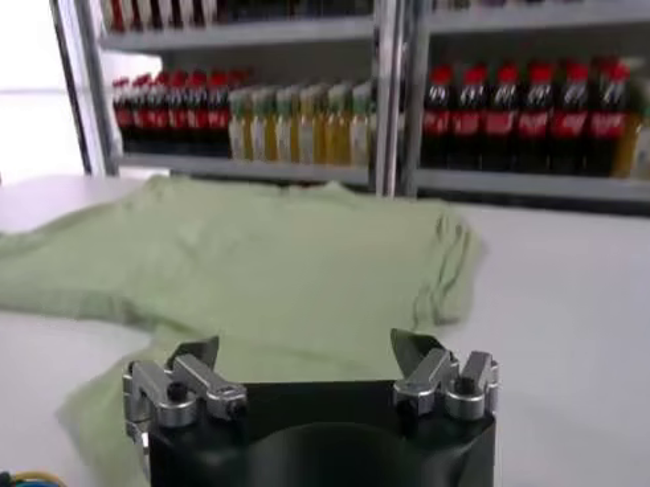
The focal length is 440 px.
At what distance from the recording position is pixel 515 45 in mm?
771

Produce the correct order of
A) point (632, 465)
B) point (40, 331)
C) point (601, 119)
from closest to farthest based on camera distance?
point (632, 465) → point (40, 331) → point (601, 119)

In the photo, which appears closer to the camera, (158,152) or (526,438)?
(526,438)

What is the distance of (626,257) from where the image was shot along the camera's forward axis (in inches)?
15.59

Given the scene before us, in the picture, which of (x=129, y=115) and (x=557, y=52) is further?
(x=129, y=115)

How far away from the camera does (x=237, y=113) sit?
31.69 inches

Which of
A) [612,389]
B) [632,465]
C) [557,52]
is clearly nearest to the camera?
[632,465]

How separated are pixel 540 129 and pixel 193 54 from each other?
0.712 meters

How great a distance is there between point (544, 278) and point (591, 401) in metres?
0.128

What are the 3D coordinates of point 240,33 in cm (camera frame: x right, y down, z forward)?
(-15.1, -37.3, 77.4)

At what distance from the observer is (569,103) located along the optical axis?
651mm

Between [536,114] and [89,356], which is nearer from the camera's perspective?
[89,356]

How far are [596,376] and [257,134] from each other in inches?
26.05

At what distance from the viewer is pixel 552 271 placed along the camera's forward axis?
14.80 inches

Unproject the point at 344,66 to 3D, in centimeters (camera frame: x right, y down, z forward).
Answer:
(3.8, -35.1, 88.0)

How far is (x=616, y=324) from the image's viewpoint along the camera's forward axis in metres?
0.317

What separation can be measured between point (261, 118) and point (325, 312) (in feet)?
1.785

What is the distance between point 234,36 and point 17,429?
2.375ft

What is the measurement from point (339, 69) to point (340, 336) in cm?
70.4

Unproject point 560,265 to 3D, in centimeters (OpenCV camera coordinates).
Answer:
(20.0, 1.9, 38.6)

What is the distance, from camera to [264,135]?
0.802m

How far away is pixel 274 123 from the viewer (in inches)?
31.11

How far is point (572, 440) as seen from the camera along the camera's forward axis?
237 mm
